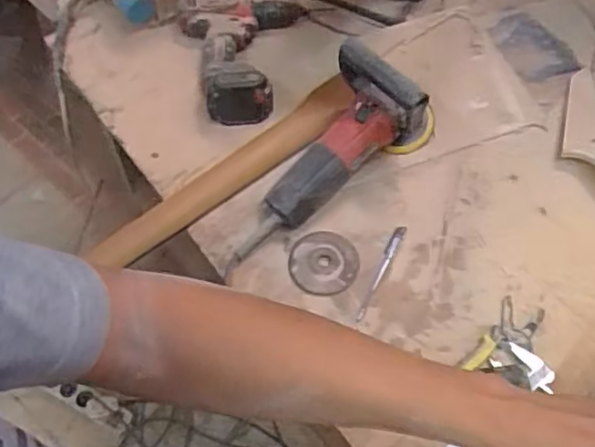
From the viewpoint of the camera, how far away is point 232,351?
37.2cm

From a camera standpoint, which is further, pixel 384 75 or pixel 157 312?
pixel 384 75

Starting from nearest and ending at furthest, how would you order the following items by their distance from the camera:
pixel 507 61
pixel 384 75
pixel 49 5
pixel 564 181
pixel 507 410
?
1. pixel 507 410
2. pixel 384 75
3. pixel 564 181
4. pixel 507 61
5. pixel 49 5

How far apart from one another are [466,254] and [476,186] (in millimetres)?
104

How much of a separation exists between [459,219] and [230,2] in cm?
45.6

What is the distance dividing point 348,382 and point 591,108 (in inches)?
28.26

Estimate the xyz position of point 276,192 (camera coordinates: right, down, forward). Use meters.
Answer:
(-0.026, -0.038, 0.797)

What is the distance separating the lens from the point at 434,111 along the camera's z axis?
886 mm

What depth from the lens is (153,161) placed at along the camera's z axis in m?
0.871

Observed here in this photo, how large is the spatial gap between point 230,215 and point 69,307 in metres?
0.495

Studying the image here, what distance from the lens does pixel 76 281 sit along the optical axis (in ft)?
1.102

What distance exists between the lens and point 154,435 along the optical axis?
1.374m

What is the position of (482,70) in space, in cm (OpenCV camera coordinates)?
(27.8, -22.8, 93.9)

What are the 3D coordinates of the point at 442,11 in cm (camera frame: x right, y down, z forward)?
(23.0, -33.4, 100.2)

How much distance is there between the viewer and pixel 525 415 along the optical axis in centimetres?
36.3

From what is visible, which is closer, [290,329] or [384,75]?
[290,329]

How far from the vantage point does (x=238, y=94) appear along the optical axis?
838 millimetres

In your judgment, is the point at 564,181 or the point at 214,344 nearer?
the point at 214,344

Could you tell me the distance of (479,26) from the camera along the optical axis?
0.990 m

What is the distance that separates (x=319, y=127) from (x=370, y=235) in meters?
0.159

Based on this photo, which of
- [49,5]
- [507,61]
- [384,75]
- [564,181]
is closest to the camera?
[384,75]

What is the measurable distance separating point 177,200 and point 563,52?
24.61 inches

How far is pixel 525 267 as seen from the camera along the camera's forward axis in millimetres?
788
